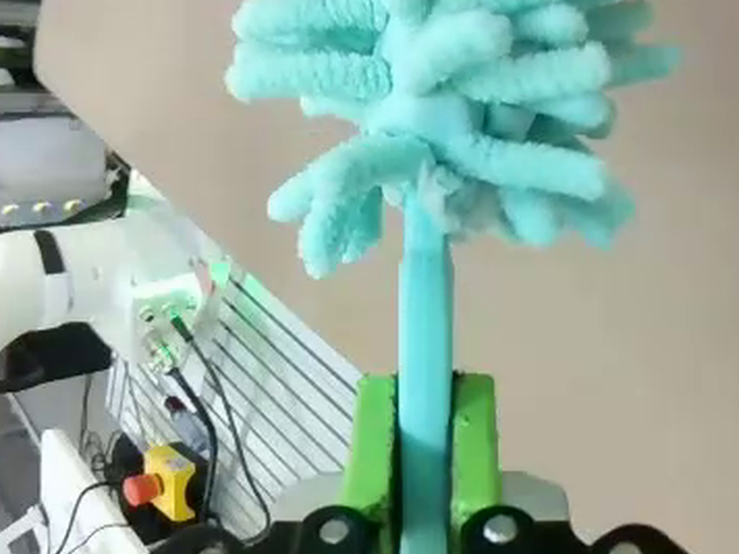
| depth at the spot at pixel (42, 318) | 756 millimeters |
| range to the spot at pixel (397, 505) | 128 millimeters |
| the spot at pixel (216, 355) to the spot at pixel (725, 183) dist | 663 millimeters |
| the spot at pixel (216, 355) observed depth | 875 millimeters |
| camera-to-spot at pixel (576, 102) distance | 113 millimeters |
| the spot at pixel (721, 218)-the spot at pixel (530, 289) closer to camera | The spot at pixel (721, 218) |
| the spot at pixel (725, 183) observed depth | 328 millimeters |
